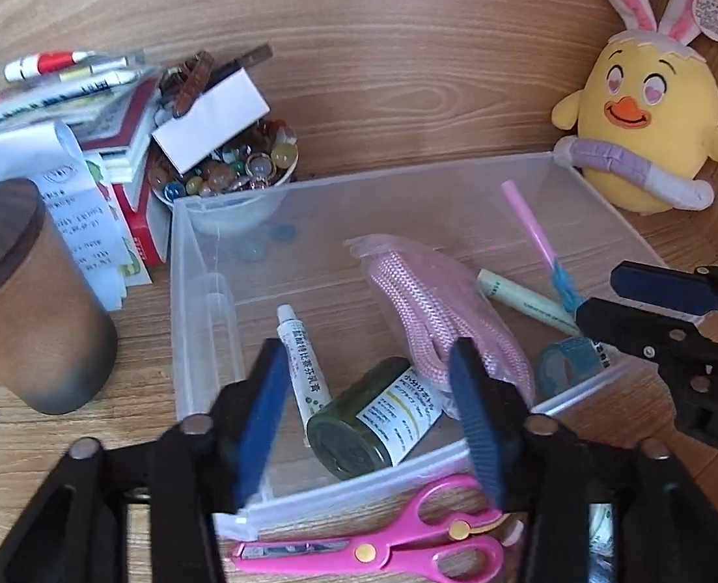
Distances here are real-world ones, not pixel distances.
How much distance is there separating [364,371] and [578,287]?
168mm

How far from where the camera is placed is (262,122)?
28.2cm

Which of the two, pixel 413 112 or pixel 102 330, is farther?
pixel 413 112

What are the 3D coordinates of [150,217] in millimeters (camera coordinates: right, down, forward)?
(-136, -45, 232)

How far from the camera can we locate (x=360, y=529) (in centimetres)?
17.1

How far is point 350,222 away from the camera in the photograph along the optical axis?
0.252m

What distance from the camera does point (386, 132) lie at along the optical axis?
13.56 inches

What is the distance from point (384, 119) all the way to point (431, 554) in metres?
0.330

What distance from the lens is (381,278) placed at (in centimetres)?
20.0

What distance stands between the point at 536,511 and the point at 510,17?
37.5 cm

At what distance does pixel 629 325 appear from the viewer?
133 mm

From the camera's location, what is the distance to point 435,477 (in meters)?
0.184

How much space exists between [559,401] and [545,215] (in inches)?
7.34

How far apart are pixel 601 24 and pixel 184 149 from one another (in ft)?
1.366

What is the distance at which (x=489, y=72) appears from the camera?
1.058 feet

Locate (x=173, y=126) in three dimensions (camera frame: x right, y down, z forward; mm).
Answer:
(-116, -99, 214)

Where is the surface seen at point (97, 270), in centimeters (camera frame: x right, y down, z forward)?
(-17.9, -1.0, 23.3)

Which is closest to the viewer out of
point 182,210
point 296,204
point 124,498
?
point 124,498

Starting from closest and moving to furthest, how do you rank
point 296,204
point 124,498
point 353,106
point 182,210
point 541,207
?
point 124,498, point 182,210, point 296,204, point 541,207, point 353,106

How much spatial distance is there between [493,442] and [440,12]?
32.5cm

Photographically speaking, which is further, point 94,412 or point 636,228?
point 636,228

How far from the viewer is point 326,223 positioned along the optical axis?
245mm

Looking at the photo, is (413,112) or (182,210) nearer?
(182,210)
